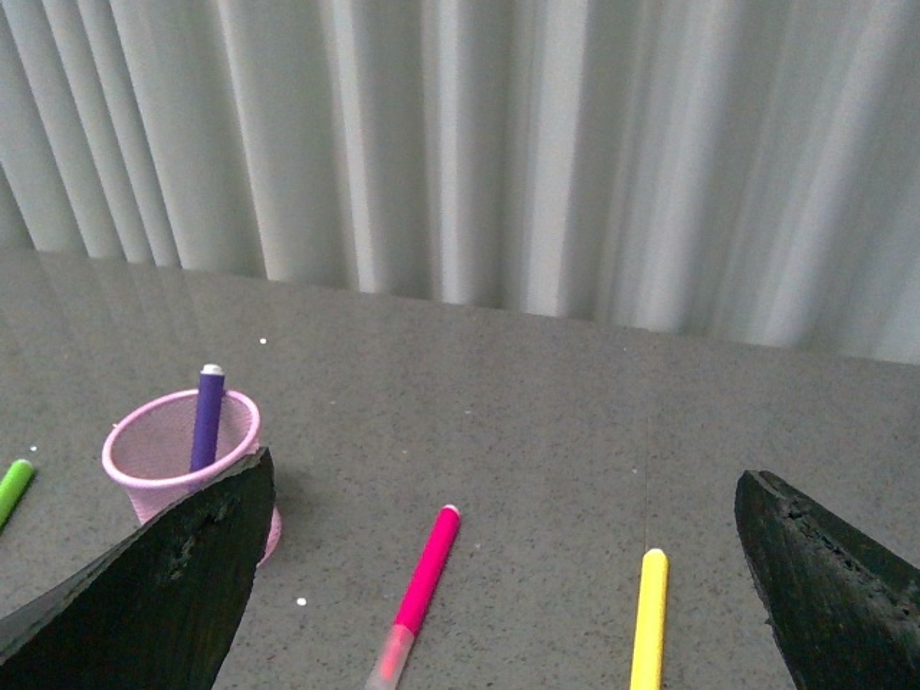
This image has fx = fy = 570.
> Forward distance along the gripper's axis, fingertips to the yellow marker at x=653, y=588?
15.3 cm.
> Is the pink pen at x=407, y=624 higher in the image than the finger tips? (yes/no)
No.
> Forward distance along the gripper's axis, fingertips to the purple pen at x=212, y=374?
22.9 cm.
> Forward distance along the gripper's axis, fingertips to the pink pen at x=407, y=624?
12.9 cm.
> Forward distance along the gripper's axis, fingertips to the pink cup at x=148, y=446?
21.2 cm.
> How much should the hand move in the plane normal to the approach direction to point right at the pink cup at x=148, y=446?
21.1 cm left, 16.8 cm down.
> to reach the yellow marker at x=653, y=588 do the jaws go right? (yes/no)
Yes.
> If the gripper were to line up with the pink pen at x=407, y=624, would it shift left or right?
Left.
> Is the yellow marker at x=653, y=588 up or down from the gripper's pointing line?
Down.
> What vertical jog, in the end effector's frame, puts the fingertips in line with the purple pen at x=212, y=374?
12.4 cm down.
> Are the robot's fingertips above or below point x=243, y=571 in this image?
Above.
